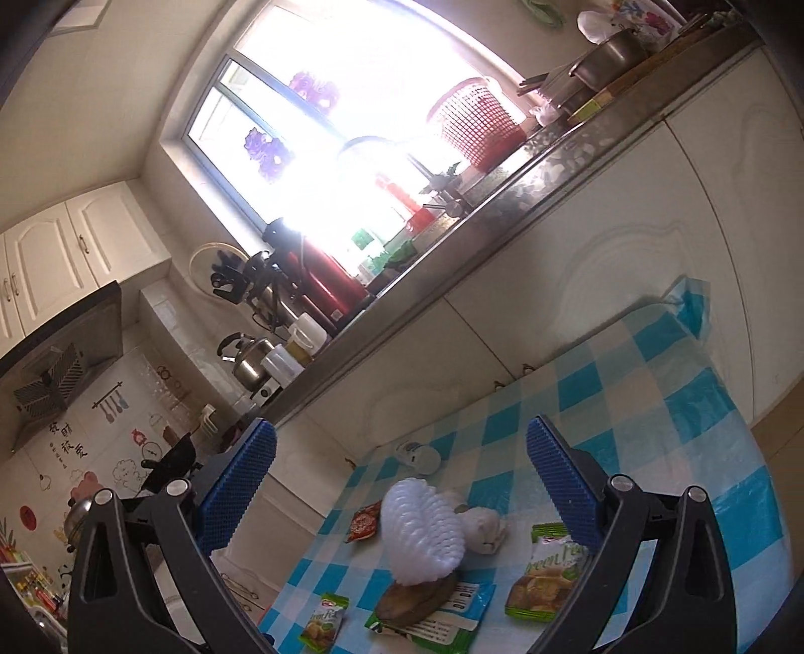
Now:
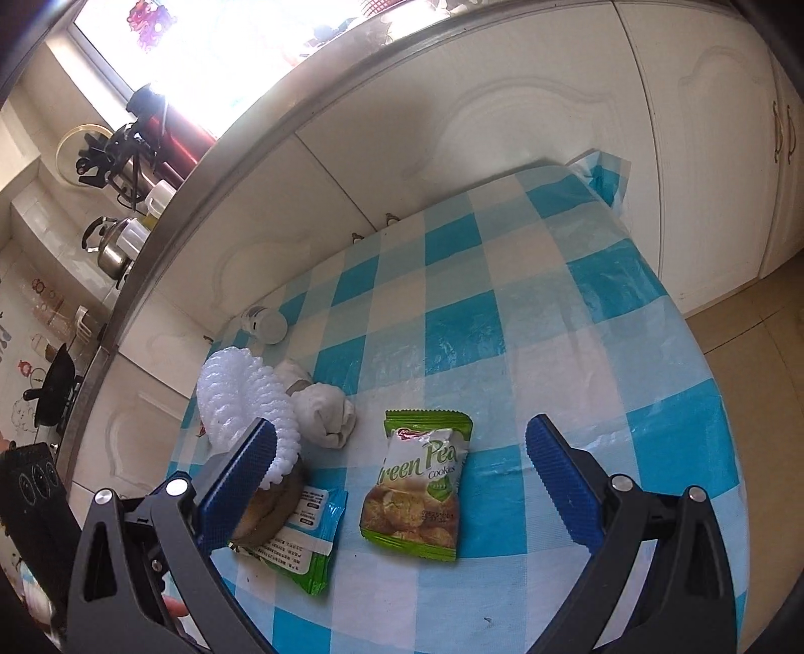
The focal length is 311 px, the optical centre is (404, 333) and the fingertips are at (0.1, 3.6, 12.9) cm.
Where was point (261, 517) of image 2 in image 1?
[419, 603]
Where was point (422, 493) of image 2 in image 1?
[558, 577]
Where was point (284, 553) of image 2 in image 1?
[434, 630]
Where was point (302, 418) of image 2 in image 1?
[467, 531]
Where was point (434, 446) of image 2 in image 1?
[568, 544]
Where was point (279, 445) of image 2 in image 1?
[452, 549]
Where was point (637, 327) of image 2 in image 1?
[712, 441]
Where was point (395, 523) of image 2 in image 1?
[534, 600]
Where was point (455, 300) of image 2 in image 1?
[583, 439]
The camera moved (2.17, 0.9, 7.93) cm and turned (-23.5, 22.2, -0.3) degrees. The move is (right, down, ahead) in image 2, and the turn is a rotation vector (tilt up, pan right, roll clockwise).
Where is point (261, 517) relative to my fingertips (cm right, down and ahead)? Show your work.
Same point in image 1: (419, 603)
Lens distortion: too large to triangulate
Depth by eye ~ 15.9 cm
Right of the camera ~ -9.2 cm
Down from the camera ~ 11.9 cm
From the fingertips = (right, down, depth) - fingertips = (-9.2, 11.9, 15.9) - (0.1, 3.6, 12.9) = (-9.3, 8.3, 3.0) cm
Between the fingers? no
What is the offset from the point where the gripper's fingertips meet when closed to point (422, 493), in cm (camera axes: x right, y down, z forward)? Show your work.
Same point in image 1: (558, 577)
Lens distortion: too large to triangulate
Depth by eye ~ 13.6 cm
Right of the camera ~ 0.9 cm
Down from the camera ~ 7.8 cm
From the fingertips = (right, down, depth) - fingertips = (0.9, 7.8, 13.6) - (0.1, 3.6, 12.9) = (0.8, 4.2, 0.7) cm
Between the fingers? no
